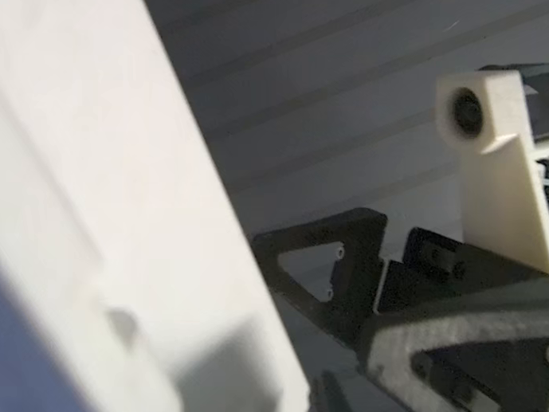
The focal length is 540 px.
Query: Estimate depth: pixel <147, 237>.
A. 69 mm
B. 40 mm
Result: A
Query: depth of pixel <508, 192>
A. 115 mm
B. 233 mm
Result: B
Query: Estimate the camera's range to pixel <183, 379>.
A. 73 mm
B. 119 mm
C. 45 mm
Result: A
Query: What's the depth of pixel <105, 39> in this frame?
A. 62 mm
B. 114 mm
Result: A
Query: In terms of distance from the camera, does pixel <354, 20> exceed pixel <443, 100>?
A. Yes
B. No
Result: A
Query: Distance, pixel <390, 331> to pixel <443, 100>?
A. 238 mm
B. 115 mm
Result: B
Query: How far off is pixel <390, 331> from whoever took this picture?
A. 391 mm
B. 178 mm
Result: B
